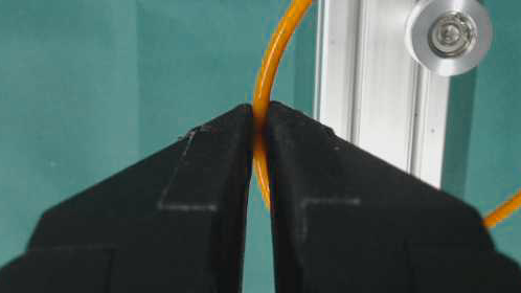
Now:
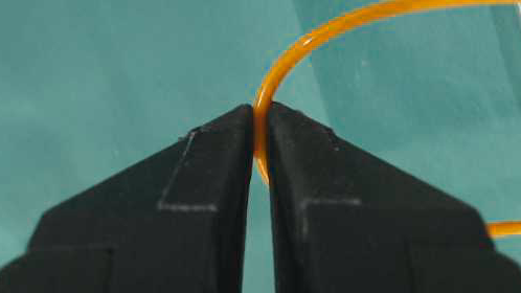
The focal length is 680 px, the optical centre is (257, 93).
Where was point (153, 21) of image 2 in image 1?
out of view
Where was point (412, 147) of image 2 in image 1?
[202, 2]
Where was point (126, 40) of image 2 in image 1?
out of view
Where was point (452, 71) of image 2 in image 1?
out of view
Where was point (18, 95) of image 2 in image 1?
out of view
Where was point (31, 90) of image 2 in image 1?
out of view
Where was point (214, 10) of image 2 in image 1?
out of view
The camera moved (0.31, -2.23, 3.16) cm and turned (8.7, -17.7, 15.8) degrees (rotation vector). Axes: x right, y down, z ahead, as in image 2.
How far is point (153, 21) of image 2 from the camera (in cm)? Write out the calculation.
Same point in image 1: out of view, so can't triangulate
Depth ≈ 30.1 cm
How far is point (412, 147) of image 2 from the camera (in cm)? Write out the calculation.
Same point in image 1: (202, 2)
Lens distortion: small
Corrected for the turn = (202, 2) rotated by (-8.7, 17.7, -15.8) degrees = (403, 94)
Parallax in y = 94 − 147 = -53 px
Pixels from centre = 94 − 93 = 1 px
Depth = (focal length × move down − pixels from centre × move ahead) / parallax = (680 × (-2.23) − 1 × 3.16) / (-53) = (-1516.4 − 3.16) / (-53) = -1519.56 / (-53) = 28.7 cm
